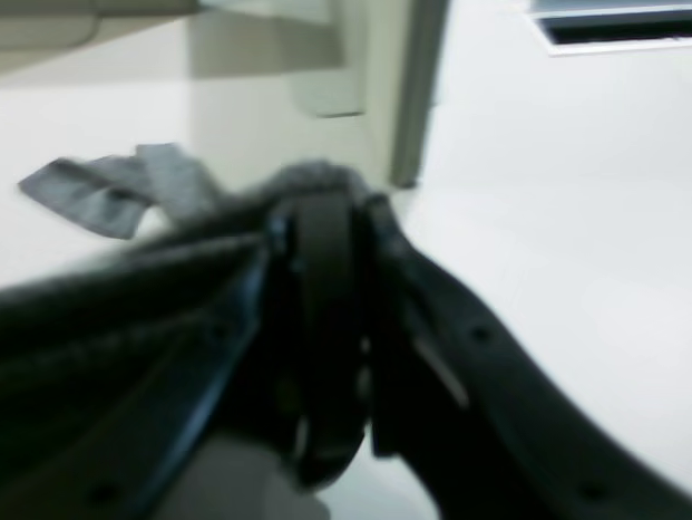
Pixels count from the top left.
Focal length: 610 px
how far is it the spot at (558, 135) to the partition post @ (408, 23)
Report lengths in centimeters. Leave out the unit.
21.2

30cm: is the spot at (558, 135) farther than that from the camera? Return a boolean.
true

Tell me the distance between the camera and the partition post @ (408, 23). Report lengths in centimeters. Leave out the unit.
38.5

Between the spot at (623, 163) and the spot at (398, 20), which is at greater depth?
spot at (623, 163)

